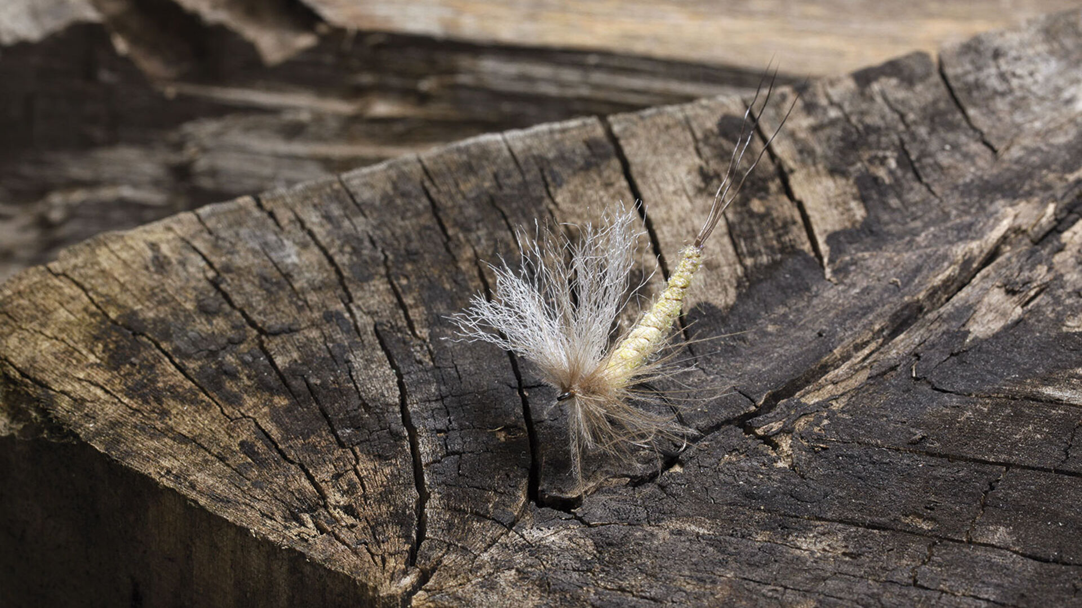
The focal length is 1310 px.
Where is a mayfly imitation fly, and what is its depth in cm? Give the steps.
Pixel: (588, 314)
Edges: (552, 385), (776, 74)
Span in pixels = √((776 − 552)² + (385 − 74)²) = 383 px
Physical span ≈ 4.1 cm
Depth = focal length × physical span / span in pixels = 1310 × 4.1 / 383 = 14.0 cm
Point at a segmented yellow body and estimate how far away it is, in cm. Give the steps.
Pixel: (656, 318)
Edges: (616, 379), (701, 248)
Span in pixels = √((701 − 616)² + (379 − 248)²) = 156 px
Physical span ≈ 1.6 cm
Depth = focal length × physical span / span in pixels = 1310 × 1.6 / 156 = 13.4 cm
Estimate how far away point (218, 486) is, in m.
0.124
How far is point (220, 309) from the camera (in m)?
0.143
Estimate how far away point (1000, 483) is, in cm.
12.3
